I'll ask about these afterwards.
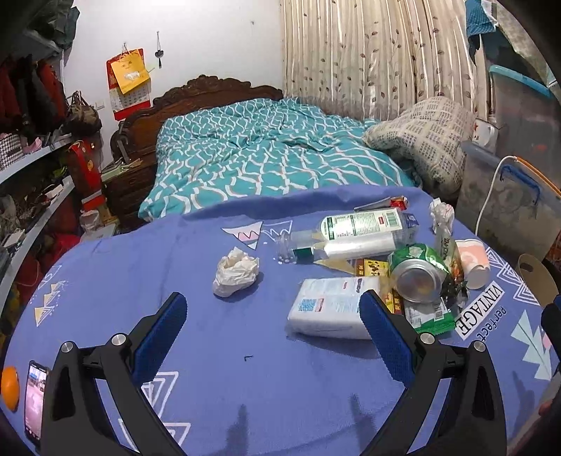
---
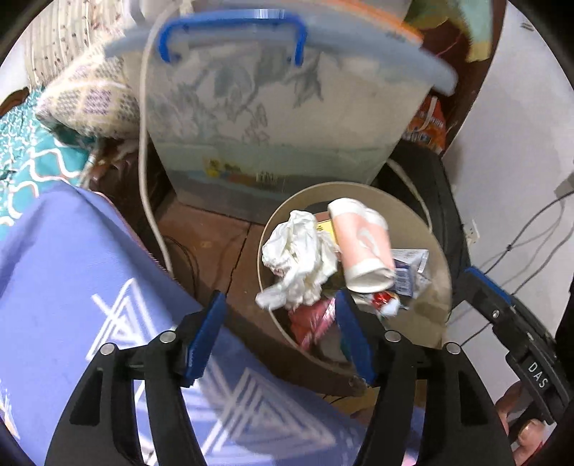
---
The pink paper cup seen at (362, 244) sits 196 mm from the camera.
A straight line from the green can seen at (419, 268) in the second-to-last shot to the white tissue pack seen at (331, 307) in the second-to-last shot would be 106 mm long.
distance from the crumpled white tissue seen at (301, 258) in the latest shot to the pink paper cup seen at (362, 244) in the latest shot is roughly 76 mm
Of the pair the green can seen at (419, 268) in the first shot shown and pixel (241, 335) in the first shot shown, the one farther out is pixel (241, 335) in the first shot shown.
